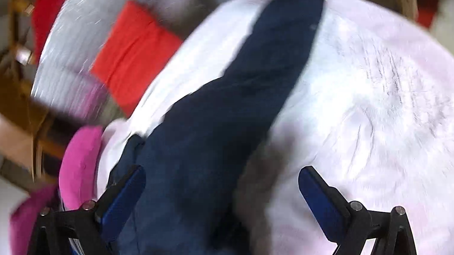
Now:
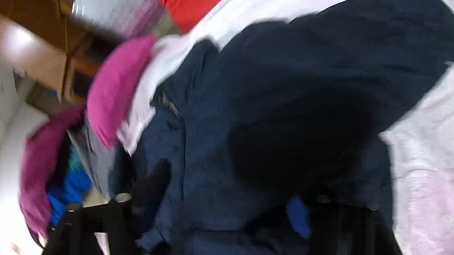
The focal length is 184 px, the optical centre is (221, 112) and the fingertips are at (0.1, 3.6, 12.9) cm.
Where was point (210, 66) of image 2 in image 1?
[140, 154]
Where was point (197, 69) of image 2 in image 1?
[131, 160]
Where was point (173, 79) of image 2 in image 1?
[117, 167]
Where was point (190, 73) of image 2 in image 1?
[127, 163]
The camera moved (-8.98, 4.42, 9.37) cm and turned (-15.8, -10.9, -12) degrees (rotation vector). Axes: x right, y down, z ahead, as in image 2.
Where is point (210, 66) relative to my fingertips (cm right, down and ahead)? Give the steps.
In image 1: (140, 154)
Lens distortion: too large to triangulate
Depth ≈ 27.3 cm
Right of the camera = (x - centre x) × depth / focal length = (210 - 221) × 27.3 / 184 = -1.6 cm
Down from the camera = (y - centre y) × depth / focal length = (66 - 112) × 27.3 / 184 = -6.8 cm
From the fingertips = (right, down, depth) - fingertips = (-1.6, -6.8, 27.3) - (0.1, 3.6, 12.9) = (-1.7, -10.4, 14.4) cm
If I closed now, would that point be between the fingertips? no
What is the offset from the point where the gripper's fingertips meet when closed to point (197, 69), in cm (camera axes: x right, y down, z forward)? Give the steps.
In image 1: (131, 160)
Lens distortion: too large to triangulate
Depth ≈ 29.1 cm
Right of the camera ≈ -3.8 cm
Down from the camera ≈ -7.0 cm
From the fingertips = (right, down, depth) - fingertips = (-3.8, -7.0, 29.1) - (0.1, 3.6, 12.9) = (-3.9, -10.6, 16.2) cm
If I closed now, would that point be between the fingertips? no
